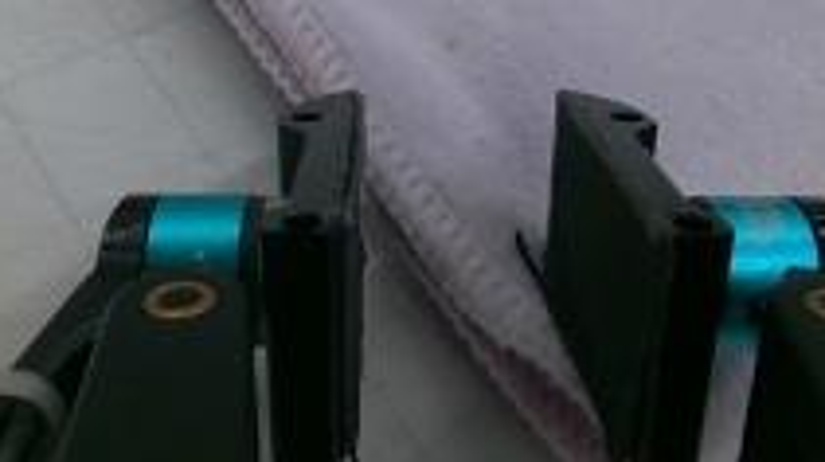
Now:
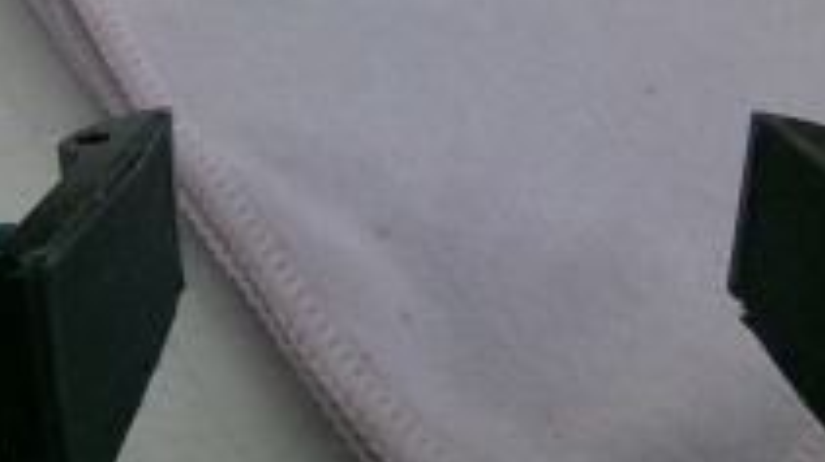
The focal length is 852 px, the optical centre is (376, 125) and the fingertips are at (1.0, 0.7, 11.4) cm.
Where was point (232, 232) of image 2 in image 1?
[284, 37]
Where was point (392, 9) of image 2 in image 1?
out of view
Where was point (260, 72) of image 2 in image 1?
out of view
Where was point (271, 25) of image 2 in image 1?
out of view
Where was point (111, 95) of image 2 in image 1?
out of view
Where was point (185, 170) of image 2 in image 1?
out of view
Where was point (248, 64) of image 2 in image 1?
out of view
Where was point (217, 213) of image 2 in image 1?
[266, 16]
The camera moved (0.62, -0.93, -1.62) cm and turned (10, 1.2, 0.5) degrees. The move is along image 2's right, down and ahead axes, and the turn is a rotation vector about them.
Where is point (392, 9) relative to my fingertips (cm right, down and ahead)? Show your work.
In image 1: out of view, so can't triangulate
Depth ≈ 18.3 cm
Right of the camera = (x - centre x) * depth / focal length = (392 - 376) * 18.3 / 852 = 0.3 cm
Down from the camera = (y - centre y) * depth / focal length = (9 - 125) * 18.3 / 852 = -2.5 cm
Offset = (right, down, depth) - fingertips = (0.3, -2.5, 18.3) - (1.0, 0.7, 11.4) = (-0.7, -3.2, 6.9) cm
If I closed now, would that point be between the fingertips? no
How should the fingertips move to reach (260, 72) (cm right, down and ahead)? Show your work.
In image 1: out of view, so can't triangulate
Depth ≈ 16.2 cm
Right of the camera = (x - centre x) * depth / focal length = (260 - 376) * 16.2 / 852 = -2.2 cm
Down from the camera = (y - centre y) * depth / focal length = (72 - 125) * 16.2 / 852 = -1.0 cm
Offset = (right, down, depth) - fingertips = (-2.2, -1.0, 16.2) - (1.0, 0.7, 11.4) = (-3.2, -1.7, 4.8) cm
If I closed now, would that point be between the fingertips? no
